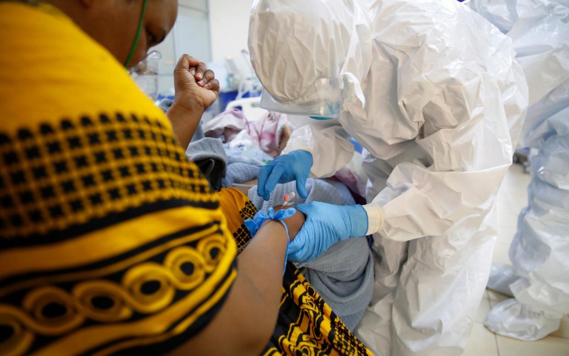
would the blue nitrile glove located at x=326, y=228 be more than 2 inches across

Yes.

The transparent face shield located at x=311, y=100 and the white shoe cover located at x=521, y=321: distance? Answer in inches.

44.1

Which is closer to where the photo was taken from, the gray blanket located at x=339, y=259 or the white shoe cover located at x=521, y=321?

gray blanket

